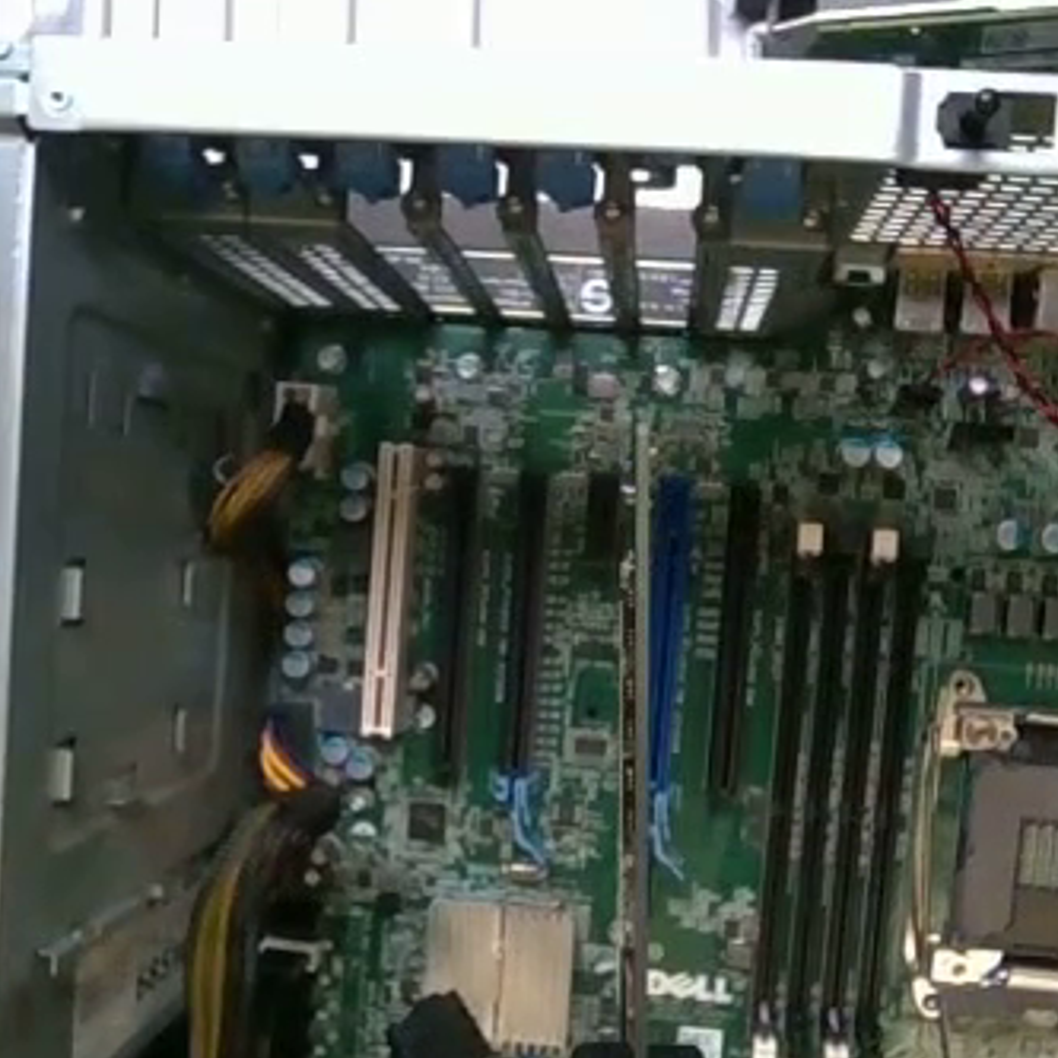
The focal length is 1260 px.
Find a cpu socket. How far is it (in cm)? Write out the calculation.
Pixel: (1040, 888)
Edge pixels: (1041, 998), (1056, 713)
Apparent size = sqrt((1056 - 1041)**2 + (998 - 713)**2) = 285 px
Actual size ~ 8.3 cm
Depth = focal length * actual size / apparent size = 1260 * 8.3 / 285 = 36.7 cm
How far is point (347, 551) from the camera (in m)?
0.38
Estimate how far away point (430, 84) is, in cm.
21.9
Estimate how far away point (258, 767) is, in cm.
39.3
